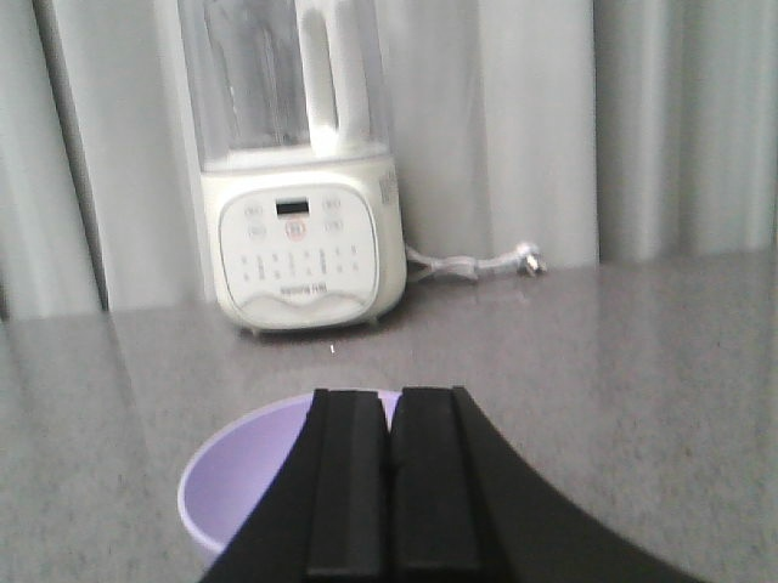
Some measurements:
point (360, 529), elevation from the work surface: 16.5 cm.
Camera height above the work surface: 21.5 cm.
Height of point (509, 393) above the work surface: 0.0 cm.
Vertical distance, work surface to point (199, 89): 25.1 cm.
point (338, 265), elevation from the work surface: 7.6 cm.
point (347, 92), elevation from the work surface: 23.2 cm.
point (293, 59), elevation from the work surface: 27.0 cm.
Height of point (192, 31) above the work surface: 30.6 cm.
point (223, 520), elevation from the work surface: 3.4 cm.
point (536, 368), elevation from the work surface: 0.0 cm.
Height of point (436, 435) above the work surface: 16.4 cm.
